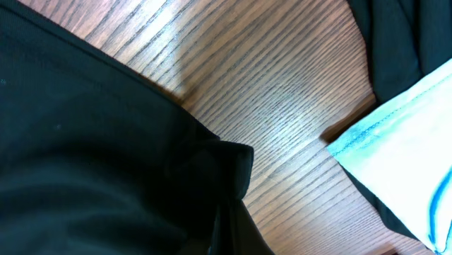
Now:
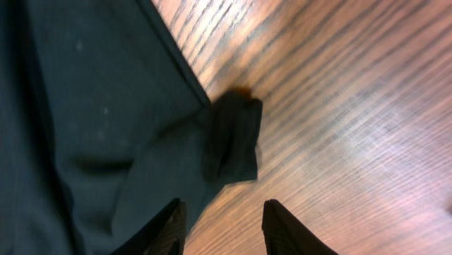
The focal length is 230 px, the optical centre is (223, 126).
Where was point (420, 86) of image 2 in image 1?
[295, 20]
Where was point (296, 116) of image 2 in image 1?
[201, 42]
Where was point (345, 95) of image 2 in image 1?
[241, 24]
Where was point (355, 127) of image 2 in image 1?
[250, 56]
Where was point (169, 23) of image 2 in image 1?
out of view
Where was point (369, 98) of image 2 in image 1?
[259, 28]
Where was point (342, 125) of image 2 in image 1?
[240, 53]
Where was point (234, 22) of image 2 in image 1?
out of view
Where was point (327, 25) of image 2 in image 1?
out of view
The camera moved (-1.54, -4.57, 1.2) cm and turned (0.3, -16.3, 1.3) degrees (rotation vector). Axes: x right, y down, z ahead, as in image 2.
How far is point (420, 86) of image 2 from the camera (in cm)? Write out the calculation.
In image 1: (295, 20)
Lens distortion: small
Corrected for the turn = (295, 20) rotated by (-0.3, 16.3, -1.3) degrees = (373, 4)
Parallax in y = 4 - 86 = -82 px
Pixels from centre = 4 - 126 = -122 px
Depth = (focal length * move down - pixels from centre * move ahead) / parallax = (230 * (-4.57) - (-122) * 1.2) / (-82) = (-1051.1 - (-146.4)) / (-82) = -904.7 / (-82) = 11.0 cm
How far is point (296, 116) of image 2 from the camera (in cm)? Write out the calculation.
In image 1: (201, 42)
Lens distortion: small
Corrected for the turn = (201, 42) rotated by (-0.3, 16.3, -1.3) degrees = (265, 42)
Parallax in y = 42 - 116 = -74 px
Pixels from centre = 42 - 126 = -84 px
Depth = (focal length * move down - pixels from centre * move ahead) / parallax = (230 * (-4.57) - (-84) * 1.2) / (-74) = (-1051.1 - (-100.8)) / (-74) = -950.3 / (-74) = 12.8 cm
